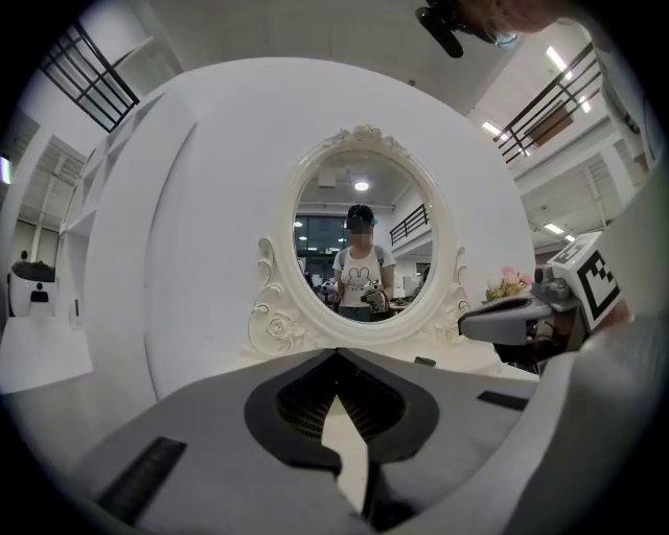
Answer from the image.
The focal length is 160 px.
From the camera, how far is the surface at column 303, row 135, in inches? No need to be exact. 19 inches
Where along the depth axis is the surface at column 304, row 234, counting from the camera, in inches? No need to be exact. 18 inches
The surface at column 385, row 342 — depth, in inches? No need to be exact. 15 inches
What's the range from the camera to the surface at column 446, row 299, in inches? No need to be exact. 16 inches
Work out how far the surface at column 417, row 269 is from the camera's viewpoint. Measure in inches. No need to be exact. 18 inches
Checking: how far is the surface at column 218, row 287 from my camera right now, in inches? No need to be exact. 16 inches
